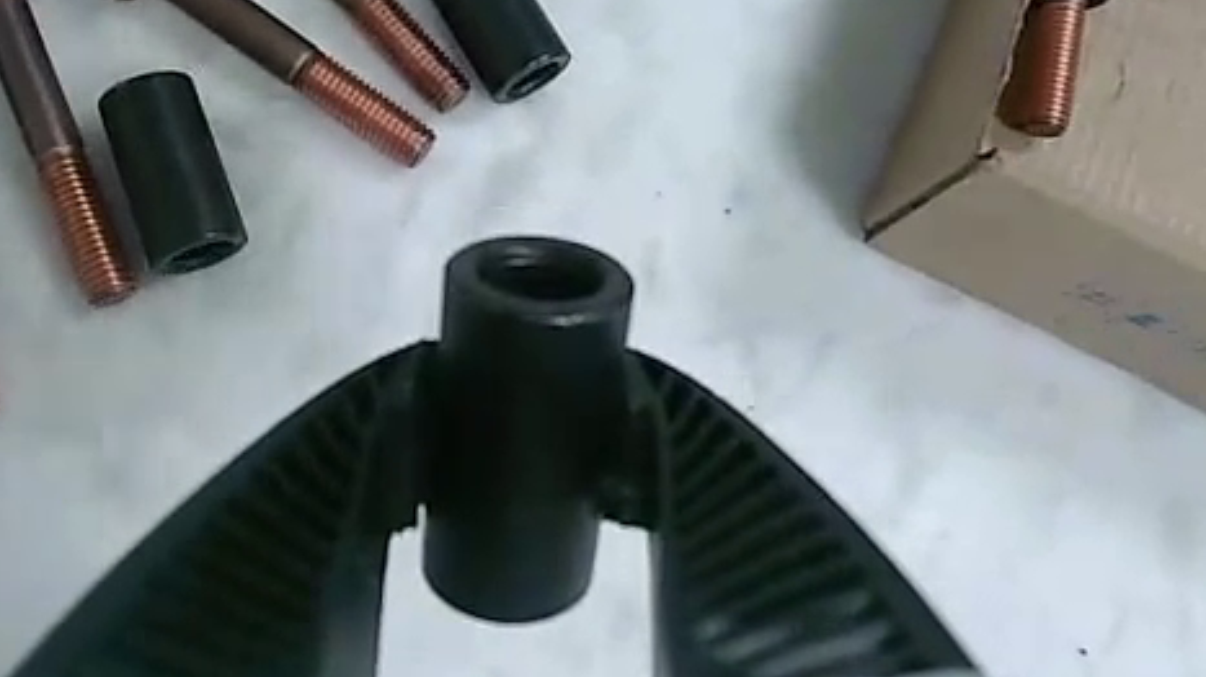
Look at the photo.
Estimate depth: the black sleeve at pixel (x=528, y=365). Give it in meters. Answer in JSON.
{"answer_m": 0.11}
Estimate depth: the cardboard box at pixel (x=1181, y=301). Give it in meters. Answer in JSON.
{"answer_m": 0.18}
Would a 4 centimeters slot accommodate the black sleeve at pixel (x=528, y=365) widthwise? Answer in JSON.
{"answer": true}
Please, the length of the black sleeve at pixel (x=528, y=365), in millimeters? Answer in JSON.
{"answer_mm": 40}
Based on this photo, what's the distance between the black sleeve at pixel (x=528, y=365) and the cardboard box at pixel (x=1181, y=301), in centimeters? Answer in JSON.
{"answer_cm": 12}
